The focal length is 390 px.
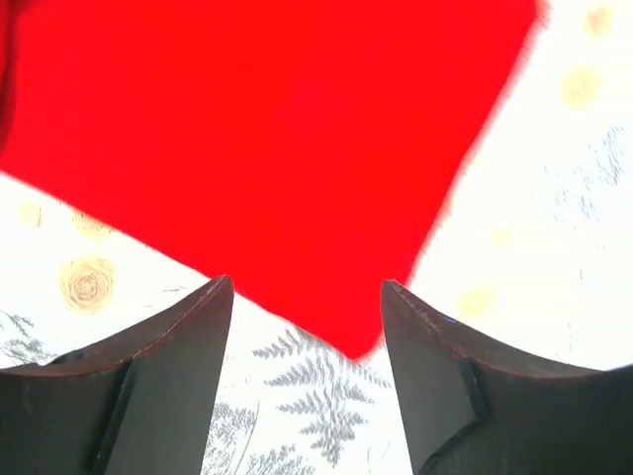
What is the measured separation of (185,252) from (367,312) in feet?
0.379

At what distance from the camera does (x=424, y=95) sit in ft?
0.756

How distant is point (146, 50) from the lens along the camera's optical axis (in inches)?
8.94

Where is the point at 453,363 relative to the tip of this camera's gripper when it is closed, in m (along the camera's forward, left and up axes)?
(-0.074, -0.030, -0.006)

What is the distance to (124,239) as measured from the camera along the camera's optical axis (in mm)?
235

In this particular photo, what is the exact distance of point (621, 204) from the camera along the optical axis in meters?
0.241

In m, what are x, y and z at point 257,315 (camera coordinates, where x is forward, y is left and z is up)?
(0.238, 0.031, -0.045)

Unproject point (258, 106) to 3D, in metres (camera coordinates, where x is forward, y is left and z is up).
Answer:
(0.230, 0.030, 0.080)

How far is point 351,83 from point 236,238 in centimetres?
11.5

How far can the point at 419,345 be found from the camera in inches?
3.84

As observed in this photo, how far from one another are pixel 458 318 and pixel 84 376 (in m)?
0.226

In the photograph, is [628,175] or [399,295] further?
[628,175]

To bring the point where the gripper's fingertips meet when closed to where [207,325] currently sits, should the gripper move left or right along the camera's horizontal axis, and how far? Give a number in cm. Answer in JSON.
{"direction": "left", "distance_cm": 2.9}

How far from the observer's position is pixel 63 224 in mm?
234

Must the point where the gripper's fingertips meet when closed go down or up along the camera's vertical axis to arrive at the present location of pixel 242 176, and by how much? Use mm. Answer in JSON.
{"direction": "up", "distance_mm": 56}

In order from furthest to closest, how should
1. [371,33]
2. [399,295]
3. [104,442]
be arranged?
[371,33]
[399,295]
[104,442]

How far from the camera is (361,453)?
24.2cm

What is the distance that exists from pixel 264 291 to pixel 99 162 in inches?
4.94

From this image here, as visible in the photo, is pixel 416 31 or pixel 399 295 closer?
pixel 399 295

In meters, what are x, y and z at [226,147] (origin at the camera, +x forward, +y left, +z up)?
(0.231, 0.049, 0.055)

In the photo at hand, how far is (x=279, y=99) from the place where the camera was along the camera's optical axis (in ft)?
0.753

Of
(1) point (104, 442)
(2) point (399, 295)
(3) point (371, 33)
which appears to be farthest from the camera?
(3) point (371, 33)

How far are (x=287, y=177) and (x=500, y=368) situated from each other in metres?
0.182

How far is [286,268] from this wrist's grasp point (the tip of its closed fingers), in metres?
0.085

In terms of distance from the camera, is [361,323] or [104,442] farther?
[361,323]

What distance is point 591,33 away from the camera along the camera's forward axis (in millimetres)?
238

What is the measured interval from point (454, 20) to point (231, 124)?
5.77 inches
